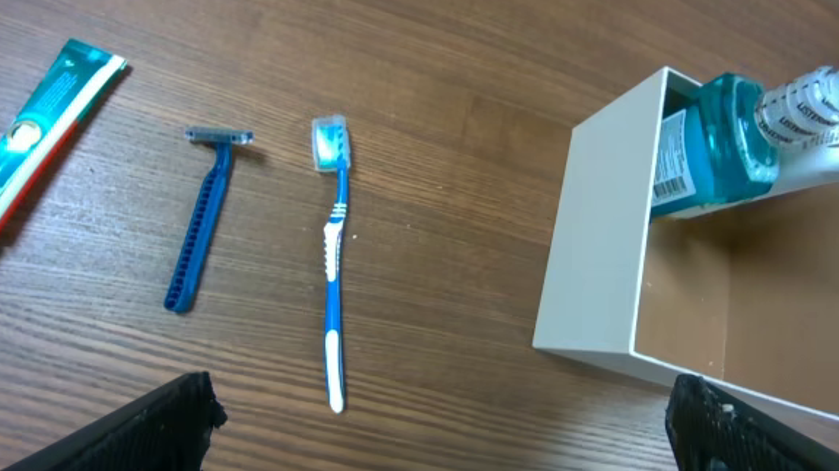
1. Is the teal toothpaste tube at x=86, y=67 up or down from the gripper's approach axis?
Up
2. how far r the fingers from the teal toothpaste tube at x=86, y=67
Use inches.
11.9 inches
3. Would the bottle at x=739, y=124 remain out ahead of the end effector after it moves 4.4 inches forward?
Yes
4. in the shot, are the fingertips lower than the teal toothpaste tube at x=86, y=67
Yes
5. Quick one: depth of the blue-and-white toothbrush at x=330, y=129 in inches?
12.2 inches
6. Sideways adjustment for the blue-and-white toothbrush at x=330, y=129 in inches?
Left 2.9 inches
